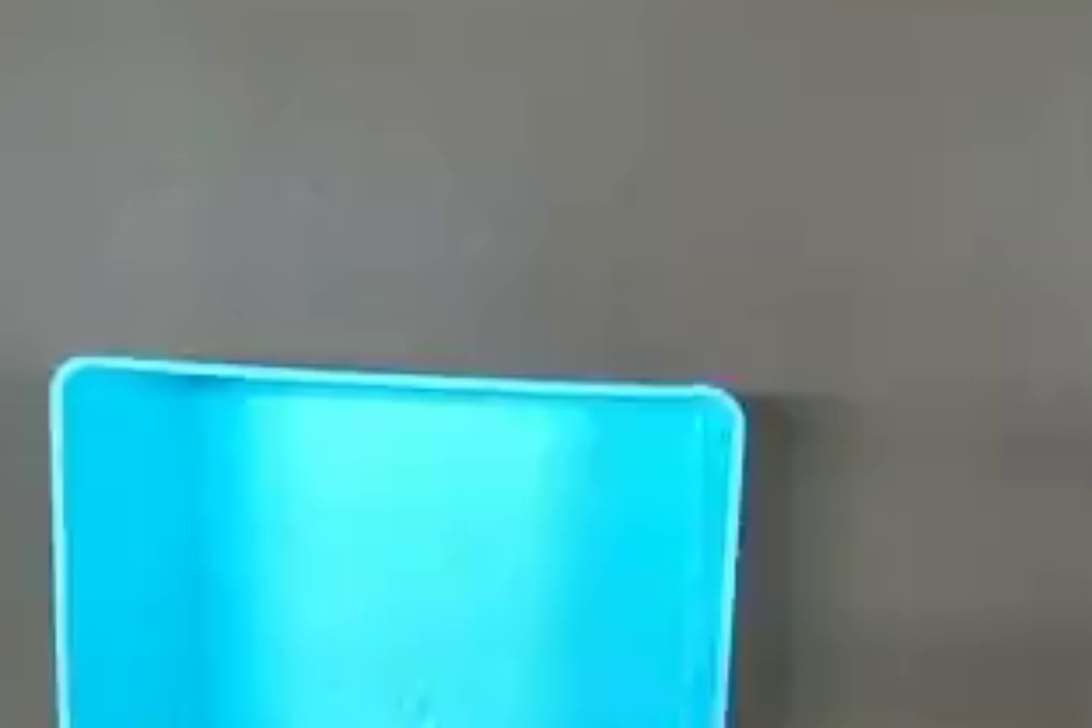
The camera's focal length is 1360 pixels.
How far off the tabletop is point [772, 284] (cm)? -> 0.0
